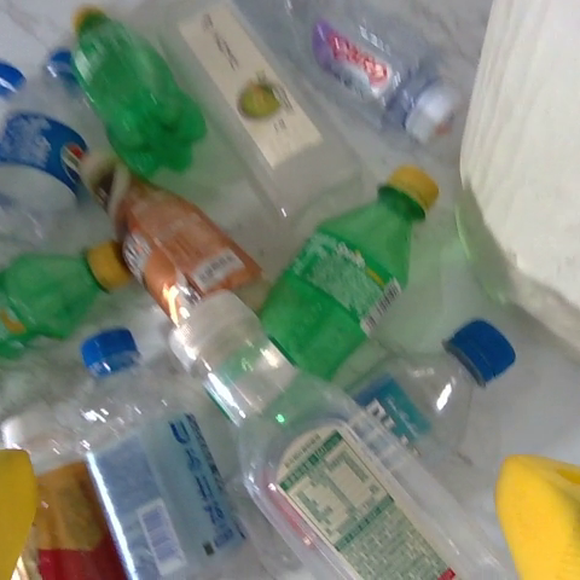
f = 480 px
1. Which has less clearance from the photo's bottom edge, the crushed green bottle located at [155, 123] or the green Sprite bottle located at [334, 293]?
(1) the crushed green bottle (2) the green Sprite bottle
2
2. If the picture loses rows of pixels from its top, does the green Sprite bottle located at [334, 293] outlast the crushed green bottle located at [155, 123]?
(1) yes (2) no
1
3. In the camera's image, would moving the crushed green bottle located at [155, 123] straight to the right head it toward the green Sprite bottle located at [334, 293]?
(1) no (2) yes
2
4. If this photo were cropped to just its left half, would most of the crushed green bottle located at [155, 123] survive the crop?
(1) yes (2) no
1
